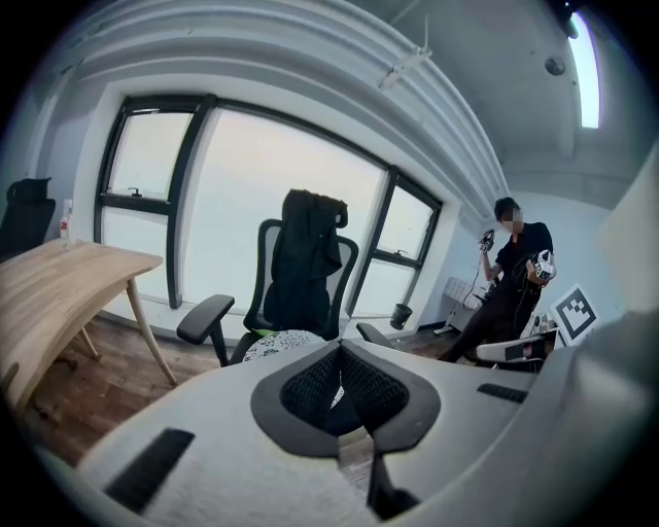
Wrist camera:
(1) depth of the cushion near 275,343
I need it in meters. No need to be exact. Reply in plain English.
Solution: I'd say 0.6 metres.
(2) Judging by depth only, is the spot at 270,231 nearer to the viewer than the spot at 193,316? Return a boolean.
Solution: false
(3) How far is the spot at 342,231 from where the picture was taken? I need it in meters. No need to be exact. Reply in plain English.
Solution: 1.4 metres.
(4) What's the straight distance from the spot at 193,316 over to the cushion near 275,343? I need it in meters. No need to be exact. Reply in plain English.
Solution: It's about 0.4 metres.
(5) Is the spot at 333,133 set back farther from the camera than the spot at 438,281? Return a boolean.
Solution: false
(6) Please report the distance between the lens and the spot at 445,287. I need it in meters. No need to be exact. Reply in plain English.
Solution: The spot at 445,287 sits about 1.8 metres away.
